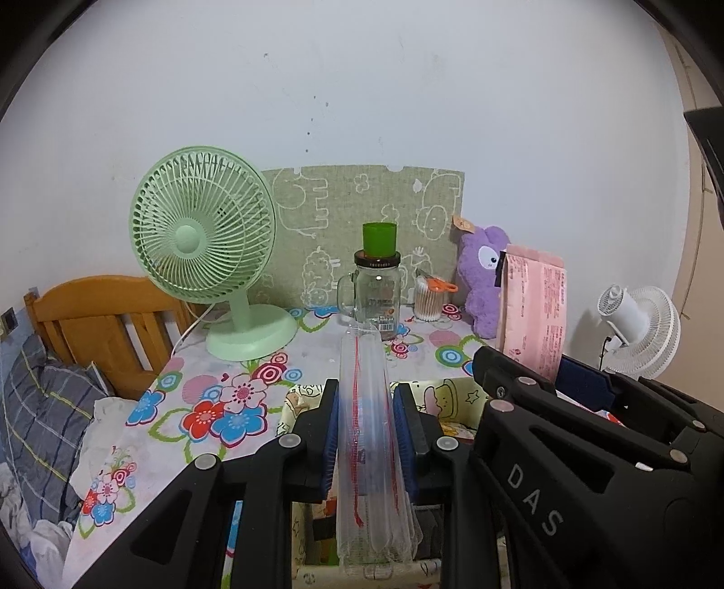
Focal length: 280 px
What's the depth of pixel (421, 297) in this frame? 20.2 in
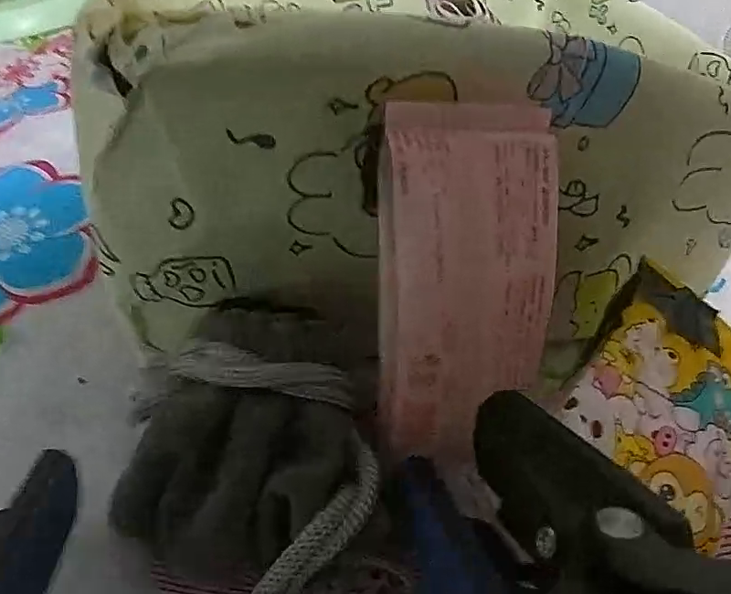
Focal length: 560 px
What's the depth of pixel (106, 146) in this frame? 3.6 in
